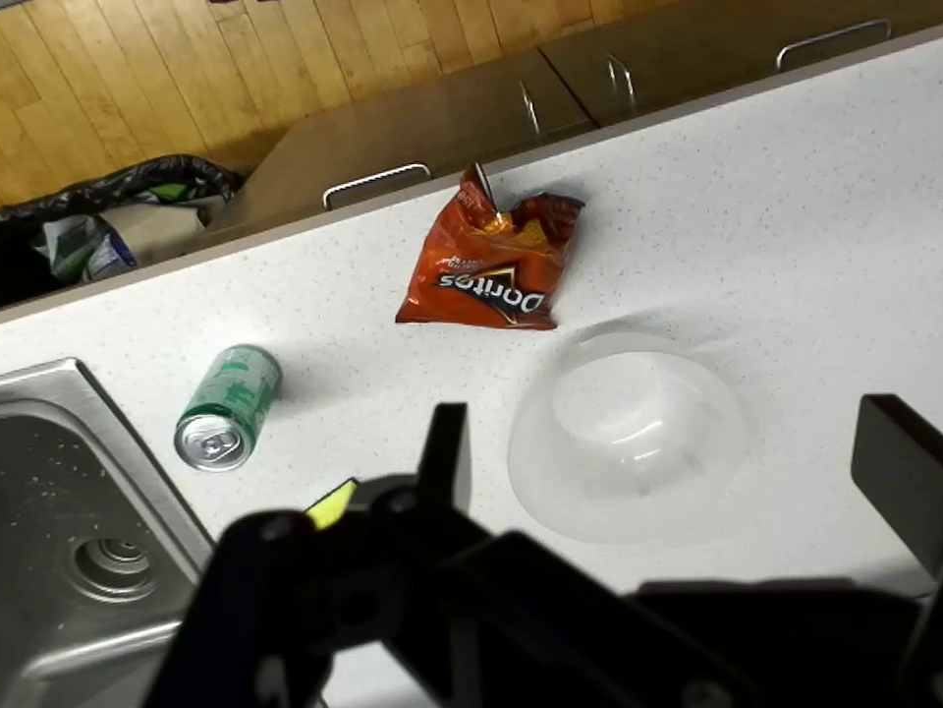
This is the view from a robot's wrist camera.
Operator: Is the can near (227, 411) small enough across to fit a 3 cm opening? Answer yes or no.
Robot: no
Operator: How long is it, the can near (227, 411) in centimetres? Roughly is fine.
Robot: 11
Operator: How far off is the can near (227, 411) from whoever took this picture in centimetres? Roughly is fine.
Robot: 52
